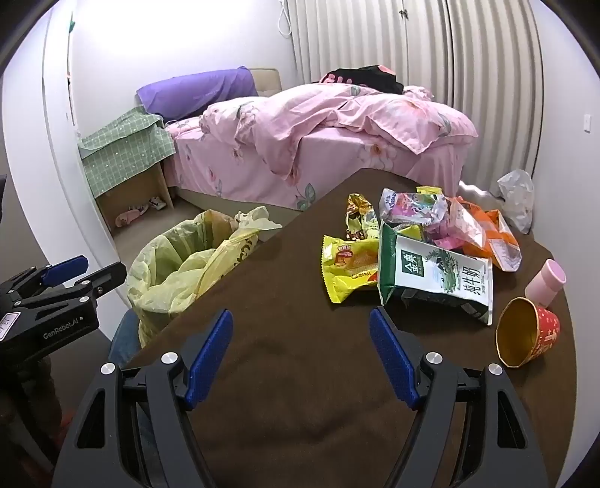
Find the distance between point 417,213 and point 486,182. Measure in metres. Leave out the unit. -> 2.091
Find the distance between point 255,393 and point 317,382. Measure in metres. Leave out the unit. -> 0.053
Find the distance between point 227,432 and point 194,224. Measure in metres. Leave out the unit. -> 0.361
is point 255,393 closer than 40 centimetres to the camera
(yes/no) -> Yes.
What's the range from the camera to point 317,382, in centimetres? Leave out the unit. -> 17.3
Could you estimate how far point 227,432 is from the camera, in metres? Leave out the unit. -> 0.137
